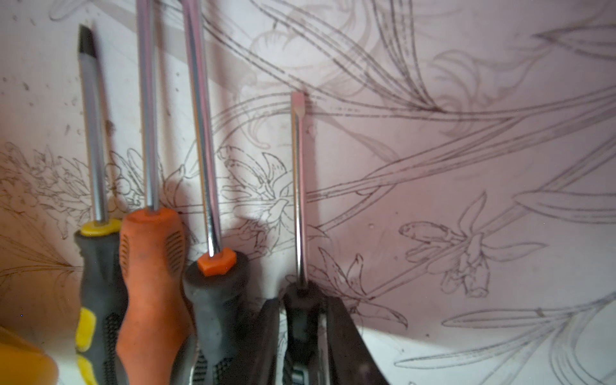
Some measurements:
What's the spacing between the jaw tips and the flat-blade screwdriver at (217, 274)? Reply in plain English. The gap from the gripper tips to the flat-blade screwdriver at (217, 274) is around 4.1 cm.
